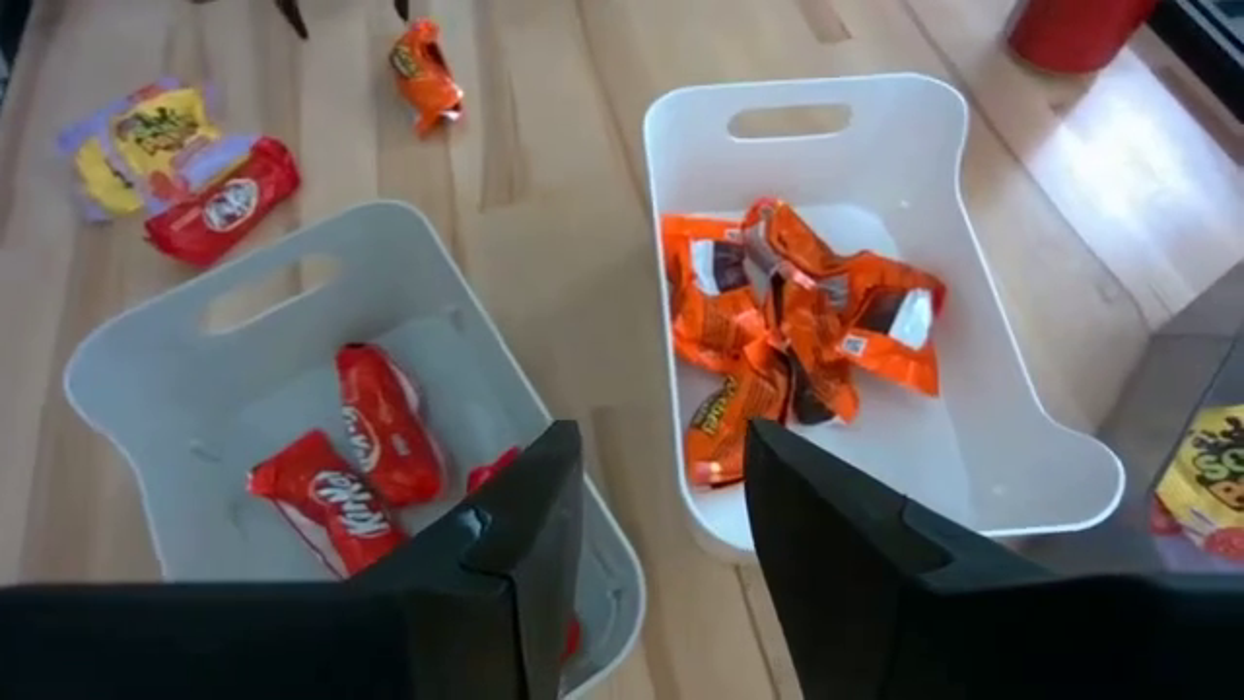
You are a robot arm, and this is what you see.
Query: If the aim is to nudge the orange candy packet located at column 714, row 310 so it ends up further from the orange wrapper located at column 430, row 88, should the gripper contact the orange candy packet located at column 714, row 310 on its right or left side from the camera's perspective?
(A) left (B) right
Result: A
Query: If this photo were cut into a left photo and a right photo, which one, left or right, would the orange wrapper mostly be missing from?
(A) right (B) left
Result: A
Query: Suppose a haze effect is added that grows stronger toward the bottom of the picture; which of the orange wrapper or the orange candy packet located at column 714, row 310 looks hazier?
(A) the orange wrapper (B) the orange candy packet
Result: B
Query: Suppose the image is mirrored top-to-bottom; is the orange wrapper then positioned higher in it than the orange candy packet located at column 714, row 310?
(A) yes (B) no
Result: B
